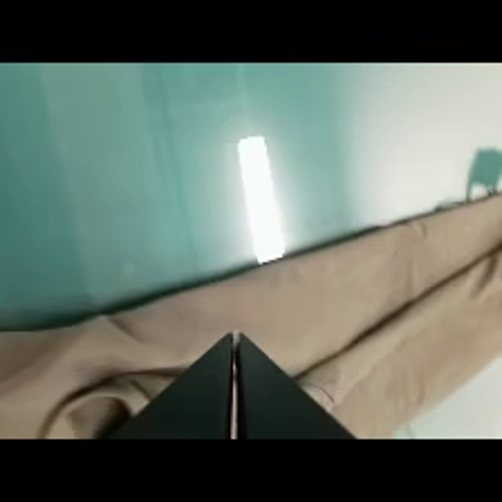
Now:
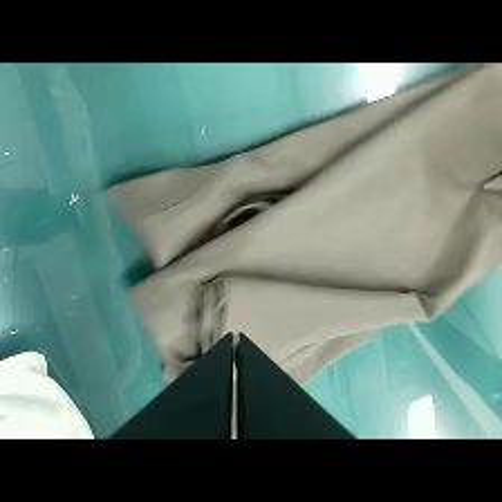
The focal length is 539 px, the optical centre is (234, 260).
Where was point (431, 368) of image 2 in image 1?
out of view
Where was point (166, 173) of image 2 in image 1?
[83, 324]
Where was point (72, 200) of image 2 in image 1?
out of view
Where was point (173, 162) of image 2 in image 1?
[91, 309]
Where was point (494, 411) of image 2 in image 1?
out of view
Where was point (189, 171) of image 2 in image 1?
[111, 320]
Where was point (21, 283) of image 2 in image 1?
out of view
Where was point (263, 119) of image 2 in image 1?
[198, 254]
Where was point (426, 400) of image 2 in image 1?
out of view
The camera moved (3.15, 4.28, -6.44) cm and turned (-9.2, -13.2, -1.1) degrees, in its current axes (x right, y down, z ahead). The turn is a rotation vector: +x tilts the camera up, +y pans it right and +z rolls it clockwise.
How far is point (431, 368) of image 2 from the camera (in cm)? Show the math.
In image 1: out of view, so can't triangulate
Depth by eye ≈ 49.6 cm
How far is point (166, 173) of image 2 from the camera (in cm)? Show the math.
In image 1: (83, 324)
Lens distortion: small
Corrected for the turn = (83, 324) rotated by (9.2, 13.2, 1.1) degrees = (211, 234)
Shift in y = 234 − 173 = 61 px
Pixels from centre = 234 − 260 = -26 px
Depth = (focal length × move down − pixels from centre × move ahead) ÷ shift = (539 × 4.28 − (-26) × (-6.44)) ÷ 61 = (2306.92 − 167.44) ÷ 61 = 2139.48 ÷ 61 = 35.1 cm
